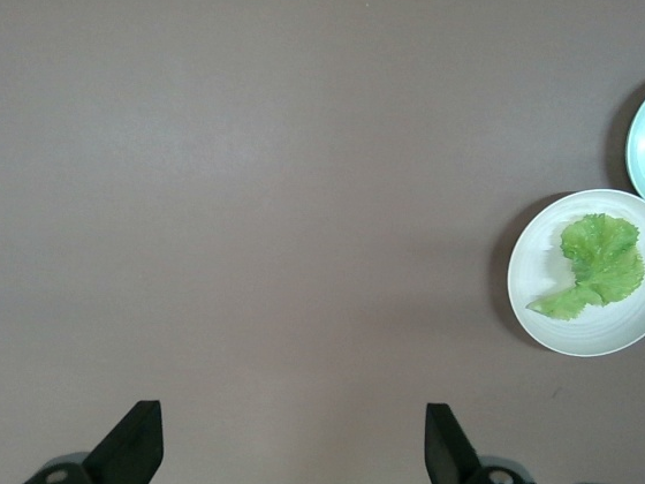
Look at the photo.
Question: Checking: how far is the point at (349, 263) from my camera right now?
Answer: Roughly 620 mm.

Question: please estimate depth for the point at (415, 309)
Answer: Roughly 626 mm.

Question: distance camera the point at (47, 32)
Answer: Roughly 590 mm.

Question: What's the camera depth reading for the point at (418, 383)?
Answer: Roughly 641 mm.

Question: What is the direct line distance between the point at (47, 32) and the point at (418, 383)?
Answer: Roughly 694 mm.

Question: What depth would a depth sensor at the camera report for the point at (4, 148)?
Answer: Roughly 611 mm.

